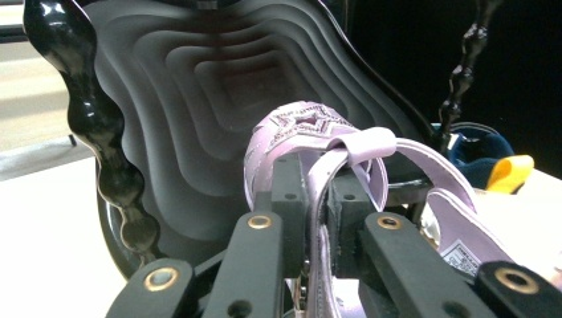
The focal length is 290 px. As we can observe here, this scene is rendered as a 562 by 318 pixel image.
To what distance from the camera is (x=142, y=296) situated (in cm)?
5.3

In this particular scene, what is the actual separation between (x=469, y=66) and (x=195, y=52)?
0.745ft

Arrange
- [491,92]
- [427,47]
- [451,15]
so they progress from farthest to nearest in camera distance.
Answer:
[427,47] → [451,15] → [491,92]

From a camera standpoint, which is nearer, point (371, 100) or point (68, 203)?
point (371, 100)

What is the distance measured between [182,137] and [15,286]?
0.220 metres

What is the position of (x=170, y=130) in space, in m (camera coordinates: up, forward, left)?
(0.021, 0.212, 0.082)

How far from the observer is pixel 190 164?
20.1 cm

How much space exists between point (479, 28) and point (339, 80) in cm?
12.3

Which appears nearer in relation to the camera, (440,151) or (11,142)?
(440,151)

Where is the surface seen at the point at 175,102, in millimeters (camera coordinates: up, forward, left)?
(45, 227, 84)

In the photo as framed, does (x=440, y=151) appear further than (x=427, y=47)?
No

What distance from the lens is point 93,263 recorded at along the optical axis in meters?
0.282

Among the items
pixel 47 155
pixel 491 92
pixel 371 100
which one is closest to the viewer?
pixel 371 100

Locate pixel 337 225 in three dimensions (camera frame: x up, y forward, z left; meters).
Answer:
(-0.019, 0.081, -0.016)

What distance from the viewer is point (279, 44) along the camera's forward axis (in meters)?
0.300

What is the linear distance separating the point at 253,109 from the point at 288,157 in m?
0.136

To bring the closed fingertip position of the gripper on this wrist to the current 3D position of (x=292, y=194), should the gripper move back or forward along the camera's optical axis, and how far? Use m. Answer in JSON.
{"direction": "back", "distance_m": 0.031}

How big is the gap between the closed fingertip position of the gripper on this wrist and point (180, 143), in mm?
127

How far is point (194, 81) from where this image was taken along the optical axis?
24.4cm

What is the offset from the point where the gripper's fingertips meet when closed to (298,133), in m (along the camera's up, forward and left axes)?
(0.020, 0.021, 0.001)

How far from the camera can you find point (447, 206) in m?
0.104

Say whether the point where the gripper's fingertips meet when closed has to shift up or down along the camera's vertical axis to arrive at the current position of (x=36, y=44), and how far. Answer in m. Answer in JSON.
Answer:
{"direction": "up", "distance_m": 0.039}

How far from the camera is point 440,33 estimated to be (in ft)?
3.997

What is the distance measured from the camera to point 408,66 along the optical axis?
140.1 cm

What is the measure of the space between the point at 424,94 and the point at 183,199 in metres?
1.420

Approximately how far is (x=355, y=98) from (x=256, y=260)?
9.93 inches

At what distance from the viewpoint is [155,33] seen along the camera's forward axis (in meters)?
0.258
